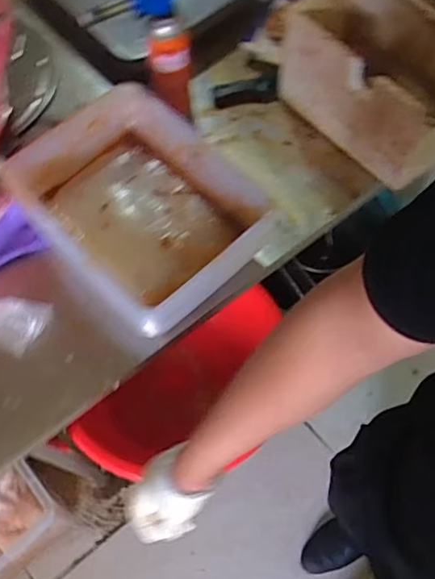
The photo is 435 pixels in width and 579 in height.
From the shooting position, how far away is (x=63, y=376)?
30.35 inches

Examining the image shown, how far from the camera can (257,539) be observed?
1426 millimetres

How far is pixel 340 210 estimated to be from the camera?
0.87 m

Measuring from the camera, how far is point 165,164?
0.84 metres

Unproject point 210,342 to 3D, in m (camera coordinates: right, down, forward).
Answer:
(-0.020, 0.139, 1.413)

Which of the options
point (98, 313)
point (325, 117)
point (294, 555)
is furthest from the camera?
point (294, 555)

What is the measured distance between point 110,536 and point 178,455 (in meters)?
0.98

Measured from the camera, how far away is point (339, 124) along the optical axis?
2.948 ft

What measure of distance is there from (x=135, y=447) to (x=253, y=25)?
3.257 ft

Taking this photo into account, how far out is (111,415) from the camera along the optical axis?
4.400 ft

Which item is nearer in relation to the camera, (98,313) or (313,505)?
(98,313)

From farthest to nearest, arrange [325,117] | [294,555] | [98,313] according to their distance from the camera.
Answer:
[294,555], [325,117], [98,313]

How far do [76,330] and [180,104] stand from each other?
548mm

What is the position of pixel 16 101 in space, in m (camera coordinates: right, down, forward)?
(-0.402, -0.376, 1.086)

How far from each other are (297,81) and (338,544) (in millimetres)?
1120

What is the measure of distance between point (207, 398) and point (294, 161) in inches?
28.49

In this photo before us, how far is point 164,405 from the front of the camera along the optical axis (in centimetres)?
138.9

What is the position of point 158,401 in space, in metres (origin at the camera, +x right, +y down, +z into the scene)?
(-0.152, 0.288, 1.384)

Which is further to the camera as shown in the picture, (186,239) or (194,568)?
(194,568)

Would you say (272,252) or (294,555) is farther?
(294,555)

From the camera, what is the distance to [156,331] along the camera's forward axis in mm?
701

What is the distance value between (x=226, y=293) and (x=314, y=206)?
221 millimetres

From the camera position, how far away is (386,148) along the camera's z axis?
80.9 centimetres
